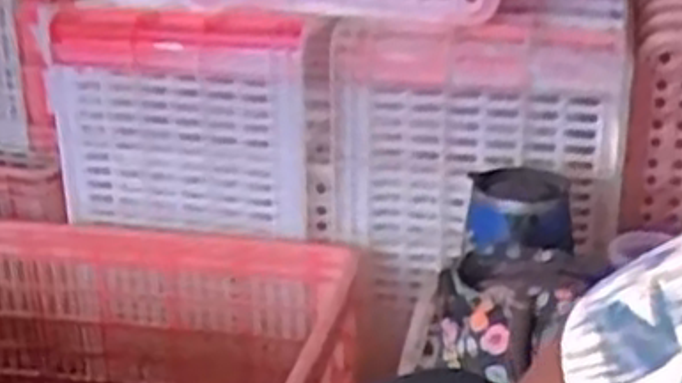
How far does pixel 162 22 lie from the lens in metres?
1.202

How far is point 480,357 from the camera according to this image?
0.848 metres

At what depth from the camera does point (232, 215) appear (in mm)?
1263

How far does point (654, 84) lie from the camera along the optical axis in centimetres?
120.4

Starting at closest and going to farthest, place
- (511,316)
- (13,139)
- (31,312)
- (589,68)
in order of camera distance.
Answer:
1. (511,316)
2. (589,68)
3. (31,312)
4. (13,139)

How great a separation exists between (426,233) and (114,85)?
0.362 m

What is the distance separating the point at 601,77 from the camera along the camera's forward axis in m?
1.161

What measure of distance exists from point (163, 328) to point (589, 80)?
526 millimetres

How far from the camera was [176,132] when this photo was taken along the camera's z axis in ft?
4.065

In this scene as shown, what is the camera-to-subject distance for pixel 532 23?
1.202m

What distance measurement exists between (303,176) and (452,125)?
0.180m

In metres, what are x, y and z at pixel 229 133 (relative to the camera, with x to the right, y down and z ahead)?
(-0.118, -0.060, 1.235)

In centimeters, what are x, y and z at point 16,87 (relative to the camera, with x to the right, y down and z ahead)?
(-38.7, -12.3, 139.9)

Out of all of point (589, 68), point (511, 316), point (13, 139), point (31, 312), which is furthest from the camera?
point (13, 139)

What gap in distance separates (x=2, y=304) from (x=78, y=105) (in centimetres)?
24.1

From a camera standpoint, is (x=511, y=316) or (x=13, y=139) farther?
(x=13, y=139)

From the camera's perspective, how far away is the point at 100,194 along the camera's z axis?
1.271 meters

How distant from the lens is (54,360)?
1.303 metres

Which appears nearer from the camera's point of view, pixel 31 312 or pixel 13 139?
pixel 31 312

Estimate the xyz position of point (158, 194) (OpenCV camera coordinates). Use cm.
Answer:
(-19.9, 0.3, 126.9)

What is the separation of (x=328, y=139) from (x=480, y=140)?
0.589 feet

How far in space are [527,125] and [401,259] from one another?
0.640 feet
